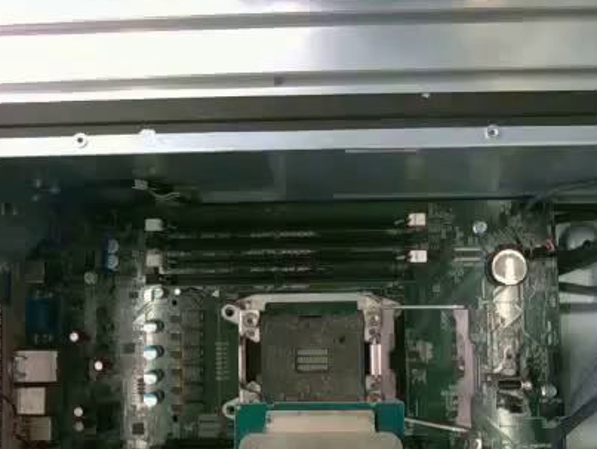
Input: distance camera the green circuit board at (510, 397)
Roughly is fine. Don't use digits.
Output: Three hundred thirty-one millimetres
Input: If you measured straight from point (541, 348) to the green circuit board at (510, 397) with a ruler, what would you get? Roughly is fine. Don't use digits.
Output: Thirty-three millimetres
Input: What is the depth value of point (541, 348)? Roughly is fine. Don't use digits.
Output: Three hundred thirty-six millimetres
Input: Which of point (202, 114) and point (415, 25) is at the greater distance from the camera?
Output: Point (415, 25)
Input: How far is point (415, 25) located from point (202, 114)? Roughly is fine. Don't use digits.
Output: Two hundred thirty-five millimetres
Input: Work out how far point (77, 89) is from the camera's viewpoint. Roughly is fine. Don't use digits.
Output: Three hundred seventy-nine millimetres
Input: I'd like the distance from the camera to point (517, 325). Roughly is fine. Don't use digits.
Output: Three hundred thirty-eight millimetres
